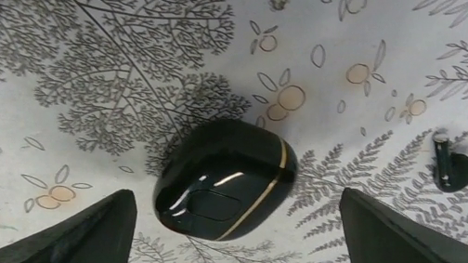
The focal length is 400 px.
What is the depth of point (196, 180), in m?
0.132
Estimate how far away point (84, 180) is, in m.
0.154
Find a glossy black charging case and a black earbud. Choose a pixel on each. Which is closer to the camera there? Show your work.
Glossy black charging case: at (228, 173), depth ~ 13.1 cm
Black earbud: at (456, 166), depth ~ 17.5 cm
Compare the depths: 13.1 < 17.5
Answer: glossy black charging case
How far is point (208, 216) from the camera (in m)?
0.142
